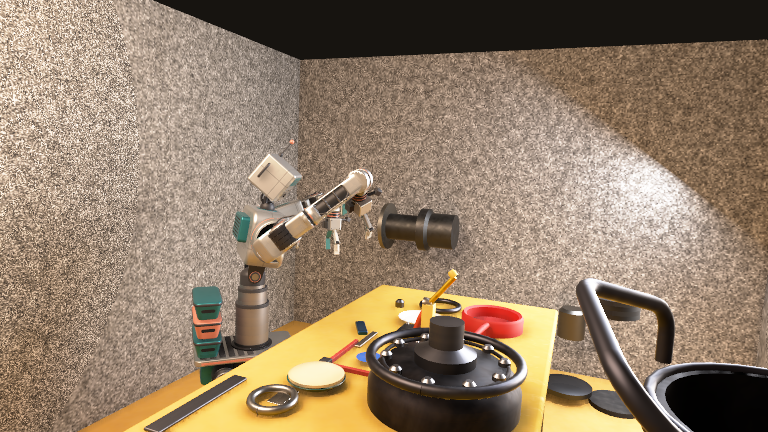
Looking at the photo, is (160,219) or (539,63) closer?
(160,219)

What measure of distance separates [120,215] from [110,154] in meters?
0.340

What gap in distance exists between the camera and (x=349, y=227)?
13.661ft

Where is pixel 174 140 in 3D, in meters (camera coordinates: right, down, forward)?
(-1.301, -0.469, 2.986)

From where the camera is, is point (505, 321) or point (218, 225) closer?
point (505, 321)

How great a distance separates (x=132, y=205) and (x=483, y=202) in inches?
94.76

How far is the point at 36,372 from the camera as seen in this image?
231.9 centimetres

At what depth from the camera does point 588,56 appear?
335.3 cm

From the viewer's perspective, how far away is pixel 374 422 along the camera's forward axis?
1.268 metres

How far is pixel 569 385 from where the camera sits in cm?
315.5

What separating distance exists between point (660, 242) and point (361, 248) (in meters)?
2.252

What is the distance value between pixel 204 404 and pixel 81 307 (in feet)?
5.318

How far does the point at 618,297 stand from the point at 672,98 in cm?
315.0

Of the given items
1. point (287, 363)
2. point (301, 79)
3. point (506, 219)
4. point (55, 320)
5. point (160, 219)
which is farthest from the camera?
point (301, 79)

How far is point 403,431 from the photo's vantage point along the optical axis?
1.218m

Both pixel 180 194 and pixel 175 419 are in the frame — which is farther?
pixel 180 194

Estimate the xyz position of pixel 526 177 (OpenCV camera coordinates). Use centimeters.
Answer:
(106.0, -28.6, 357.6)

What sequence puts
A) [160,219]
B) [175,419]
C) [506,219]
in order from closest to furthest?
[175,419] < [160,219] < [506,219]

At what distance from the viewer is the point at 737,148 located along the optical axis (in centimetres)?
307.5

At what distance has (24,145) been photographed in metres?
2.185

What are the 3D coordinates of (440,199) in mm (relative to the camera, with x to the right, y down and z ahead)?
(451, -132, 3838)

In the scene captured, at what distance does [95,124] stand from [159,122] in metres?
0.415

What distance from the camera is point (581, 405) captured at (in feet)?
10.100
